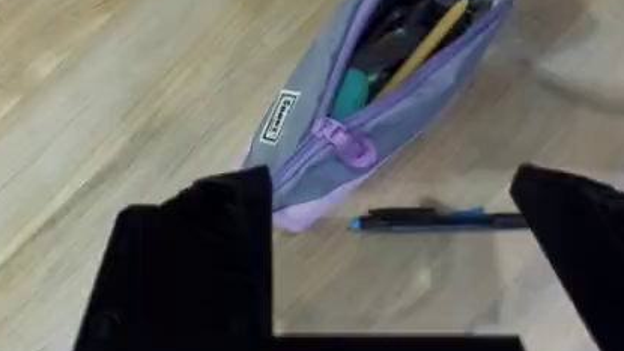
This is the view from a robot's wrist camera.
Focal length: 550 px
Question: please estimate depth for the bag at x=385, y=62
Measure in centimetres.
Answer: Roughly 39.1 centimetres

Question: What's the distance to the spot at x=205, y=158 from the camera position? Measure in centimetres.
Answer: Roughly 42.0 centimetres

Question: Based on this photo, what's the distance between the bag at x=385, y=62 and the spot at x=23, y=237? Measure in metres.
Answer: Roughly 0.306 metres

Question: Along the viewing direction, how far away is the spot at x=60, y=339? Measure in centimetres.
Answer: Roughly 40.2 centimetres

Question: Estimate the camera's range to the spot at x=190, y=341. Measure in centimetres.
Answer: Roughly 10.4 centimetres

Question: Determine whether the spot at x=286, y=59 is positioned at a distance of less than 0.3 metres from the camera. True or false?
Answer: False

